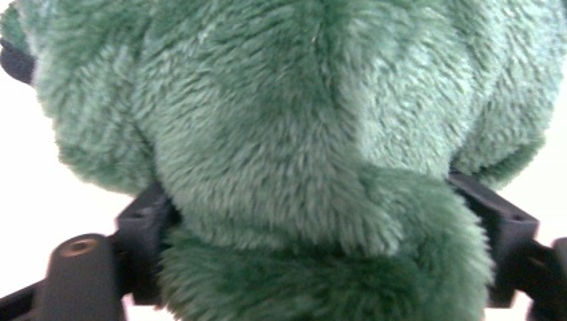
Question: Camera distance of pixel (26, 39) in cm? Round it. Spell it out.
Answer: Eight centimetres

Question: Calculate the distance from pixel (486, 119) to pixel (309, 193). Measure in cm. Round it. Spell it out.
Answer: Six centimetres

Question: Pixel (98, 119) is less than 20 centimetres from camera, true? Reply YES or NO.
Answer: YES

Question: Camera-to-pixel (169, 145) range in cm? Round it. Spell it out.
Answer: Eight centimetres

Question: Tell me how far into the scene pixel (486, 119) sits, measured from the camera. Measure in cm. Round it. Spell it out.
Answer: Eight centimetres

